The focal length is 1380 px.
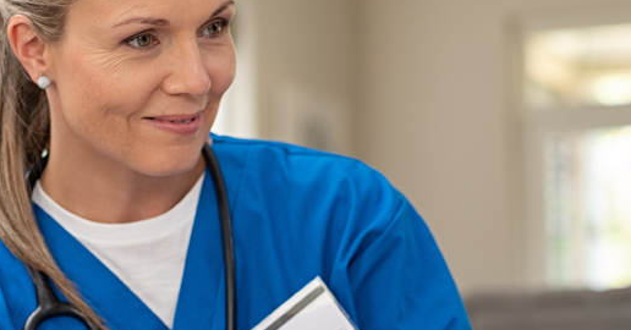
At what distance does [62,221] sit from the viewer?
141cm

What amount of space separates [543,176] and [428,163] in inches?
23.2

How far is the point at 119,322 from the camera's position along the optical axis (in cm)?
136

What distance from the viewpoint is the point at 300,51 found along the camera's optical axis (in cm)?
666

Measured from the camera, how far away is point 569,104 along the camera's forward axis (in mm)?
6849

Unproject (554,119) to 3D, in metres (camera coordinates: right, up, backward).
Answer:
(1.19, 0.23, -6.81)

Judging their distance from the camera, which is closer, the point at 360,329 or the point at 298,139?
the point at 360,329

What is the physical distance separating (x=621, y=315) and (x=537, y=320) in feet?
0.52

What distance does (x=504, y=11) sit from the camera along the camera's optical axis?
691 cm

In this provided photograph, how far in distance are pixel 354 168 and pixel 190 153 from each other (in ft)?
0.74

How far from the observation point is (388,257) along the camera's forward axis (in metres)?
1.43

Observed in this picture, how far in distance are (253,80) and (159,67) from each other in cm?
495

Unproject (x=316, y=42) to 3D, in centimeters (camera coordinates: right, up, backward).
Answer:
(0, 60, -681)

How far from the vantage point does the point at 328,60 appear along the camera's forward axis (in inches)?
272

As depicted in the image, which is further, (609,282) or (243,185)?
(609,282)

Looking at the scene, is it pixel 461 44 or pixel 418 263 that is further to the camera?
pixel 461 44

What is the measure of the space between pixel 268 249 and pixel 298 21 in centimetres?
530

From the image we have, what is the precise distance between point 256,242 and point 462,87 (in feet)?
18.4

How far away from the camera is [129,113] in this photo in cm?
133

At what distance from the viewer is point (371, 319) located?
1413mm

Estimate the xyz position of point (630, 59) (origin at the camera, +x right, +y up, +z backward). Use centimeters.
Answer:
(154, 52, -670)
